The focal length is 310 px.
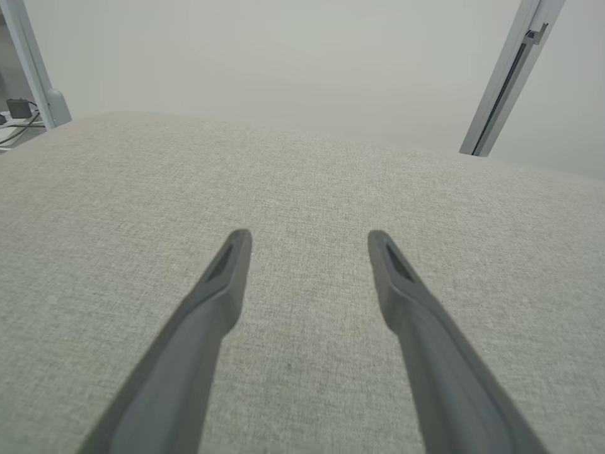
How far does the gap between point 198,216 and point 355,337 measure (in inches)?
5.54

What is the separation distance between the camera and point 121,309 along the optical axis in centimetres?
16.9

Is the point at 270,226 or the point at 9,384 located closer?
the point at 9,384

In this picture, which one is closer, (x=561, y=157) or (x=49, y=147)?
(x=49, y=147)

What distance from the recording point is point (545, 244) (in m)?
0.226

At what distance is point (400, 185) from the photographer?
11.20 inches

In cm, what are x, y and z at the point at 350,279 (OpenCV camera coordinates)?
(3.0, 3.2, 19.2)

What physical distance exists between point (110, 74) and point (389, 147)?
0.693 m

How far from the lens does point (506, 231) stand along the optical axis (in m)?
0.236

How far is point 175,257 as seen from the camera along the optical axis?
19.8 cm

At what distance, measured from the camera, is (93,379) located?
0.143 m

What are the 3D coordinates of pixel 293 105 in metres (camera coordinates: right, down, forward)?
(-0.019, -0.267, 0.670)

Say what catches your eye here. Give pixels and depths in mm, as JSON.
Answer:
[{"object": "grey metal post", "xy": [503, 82], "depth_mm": 564}]

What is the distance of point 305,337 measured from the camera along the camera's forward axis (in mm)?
162

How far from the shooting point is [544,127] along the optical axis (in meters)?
0.591

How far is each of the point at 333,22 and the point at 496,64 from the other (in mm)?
316

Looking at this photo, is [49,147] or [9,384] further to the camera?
[49,147]
